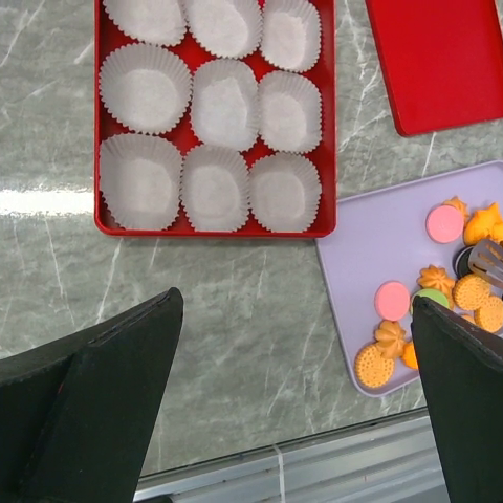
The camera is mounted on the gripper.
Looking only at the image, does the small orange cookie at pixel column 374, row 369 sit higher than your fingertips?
No.
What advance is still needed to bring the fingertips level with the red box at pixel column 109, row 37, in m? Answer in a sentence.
The forward offset of the red box at pixel column 109, row 37 from the gripper's fingertips along the gripper's axis is 0.281 m.
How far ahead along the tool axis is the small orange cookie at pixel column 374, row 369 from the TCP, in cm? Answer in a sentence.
Only counting the approach direction, the small orange cookie at pixel column 374, row 369 is forward of the fingertip plane by 10.7 cm.
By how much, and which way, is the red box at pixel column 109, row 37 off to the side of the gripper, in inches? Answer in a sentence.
The off-center distance of the red box at pixel column 109, row 37 from the gripper centerline is 6.7 in to the left.
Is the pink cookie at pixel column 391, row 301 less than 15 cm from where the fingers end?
No
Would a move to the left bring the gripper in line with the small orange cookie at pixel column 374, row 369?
No
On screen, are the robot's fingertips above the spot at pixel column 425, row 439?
Yes.
